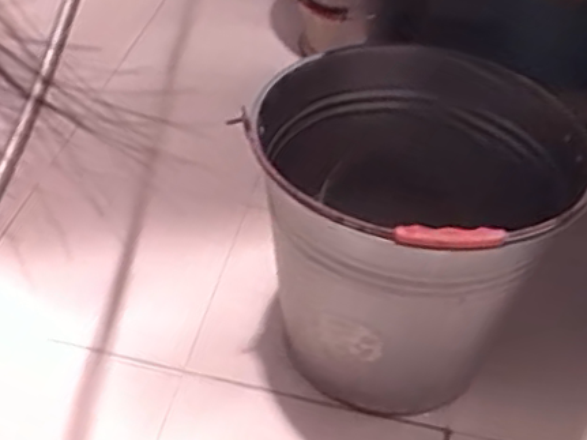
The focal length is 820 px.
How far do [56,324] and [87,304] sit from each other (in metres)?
0.046

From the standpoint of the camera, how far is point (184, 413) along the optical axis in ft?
2.991

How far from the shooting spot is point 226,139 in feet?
4.142

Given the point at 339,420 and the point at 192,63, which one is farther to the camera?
the point at 192,63

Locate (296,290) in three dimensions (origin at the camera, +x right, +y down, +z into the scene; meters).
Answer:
(0.003, 0.072, 0.831)

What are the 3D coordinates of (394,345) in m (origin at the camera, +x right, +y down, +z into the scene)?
(0.096, 0.119, 0.784)

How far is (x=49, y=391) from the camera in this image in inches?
36.13

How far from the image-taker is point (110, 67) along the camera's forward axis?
49.58 inches

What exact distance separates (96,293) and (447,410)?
1.441 ft

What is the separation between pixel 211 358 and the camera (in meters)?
0.960

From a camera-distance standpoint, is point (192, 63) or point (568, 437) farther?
point (192, 63)

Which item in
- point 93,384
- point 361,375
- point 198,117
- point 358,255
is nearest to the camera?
point 358,255

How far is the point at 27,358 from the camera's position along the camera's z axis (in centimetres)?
93.7

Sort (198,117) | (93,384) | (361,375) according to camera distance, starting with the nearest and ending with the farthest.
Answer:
(361,375)
(93,384)
(198,117)

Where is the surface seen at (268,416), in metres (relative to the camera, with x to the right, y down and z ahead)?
(-0.027, 0.219, 0.914)

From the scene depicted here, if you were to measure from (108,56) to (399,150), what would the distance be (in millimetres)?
555

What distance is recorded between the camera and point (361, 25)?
1.281 m

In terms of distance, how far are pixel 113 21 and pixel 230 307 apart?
515mm

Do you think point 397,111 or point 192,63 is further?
point 192,63

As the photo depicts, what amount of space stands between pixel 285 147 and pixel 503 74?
0.255m

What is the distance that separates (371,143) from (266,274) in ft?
0.720

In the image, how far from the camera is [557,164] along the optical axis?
0.785 m

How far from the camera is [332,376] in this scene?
882 mm
